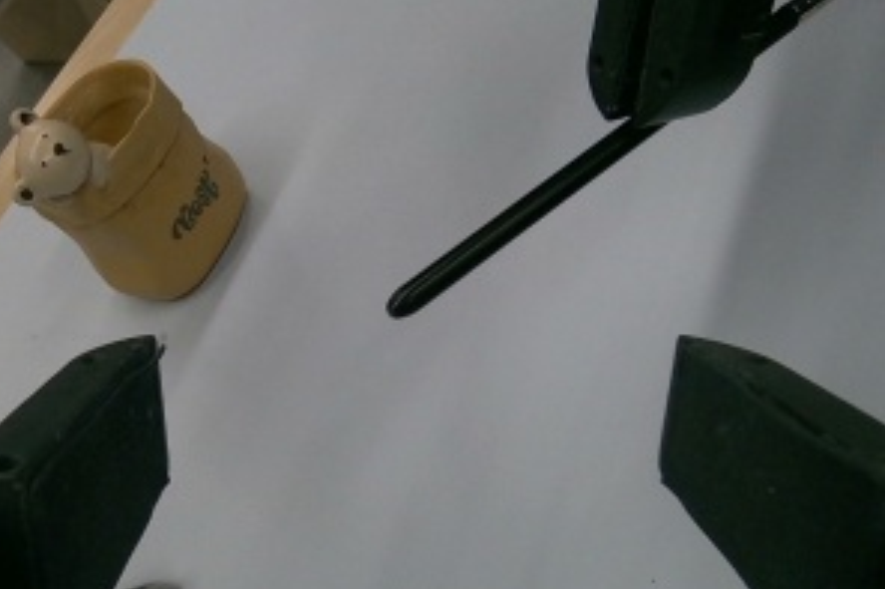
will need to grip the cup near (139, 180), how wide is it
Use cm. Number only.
7.0
